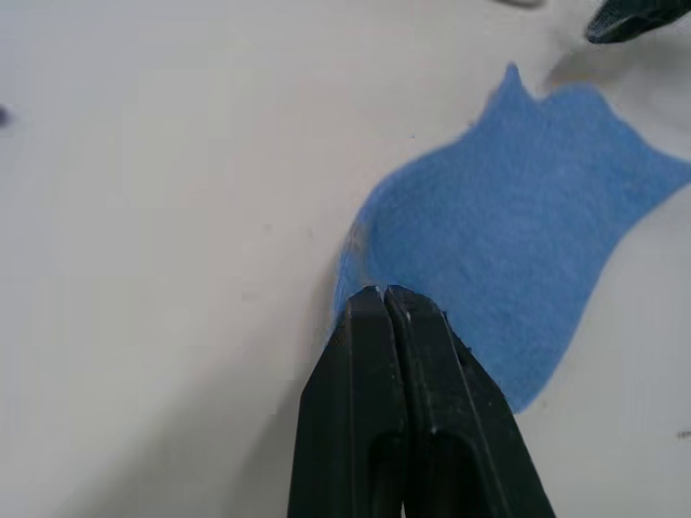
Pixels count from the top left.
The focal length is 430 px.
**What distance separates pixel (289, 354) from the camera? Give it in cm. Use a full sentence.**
In camera coordinates, pixel (289, 354) has a depth of 12.2 centimetres.

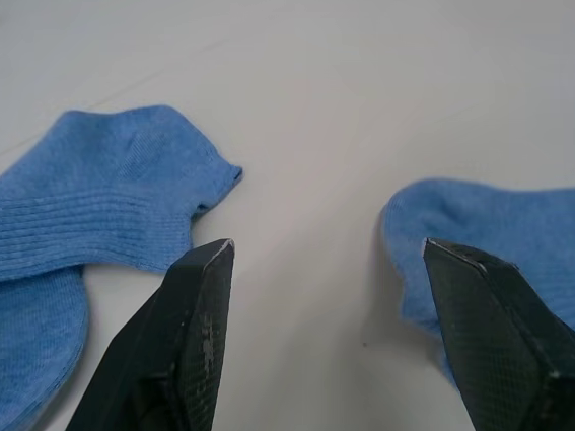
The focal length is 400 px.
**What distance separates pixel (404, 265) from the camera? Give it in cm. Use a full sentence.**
In camera coordinates, pixel (404, 265) has a depth of 15.1 centimetres.

